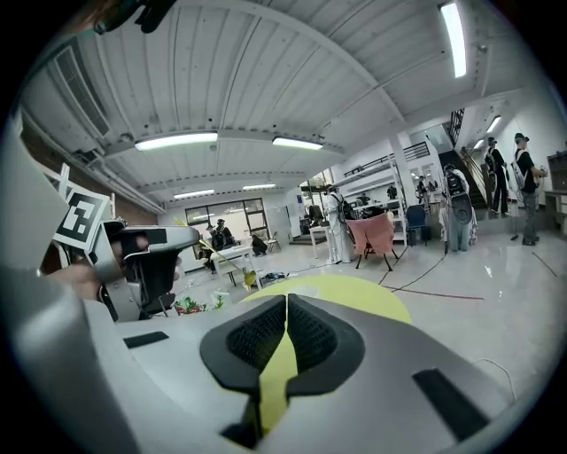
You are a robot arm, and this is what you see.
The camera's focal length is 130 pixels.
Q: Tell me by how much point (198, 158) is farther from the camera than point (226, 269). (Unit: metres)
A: 0.68 m
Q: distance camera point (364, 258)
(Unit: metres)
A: 2.47 m
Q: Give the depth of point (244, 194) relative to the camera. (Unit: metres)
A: 5.38 m
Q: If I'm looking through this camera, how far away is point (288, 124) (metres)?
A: 2.39 m
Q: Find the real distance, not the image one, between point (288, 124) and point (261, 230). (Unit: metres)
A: 3.91 m
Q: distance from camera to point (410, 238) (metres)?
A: 2.31 m
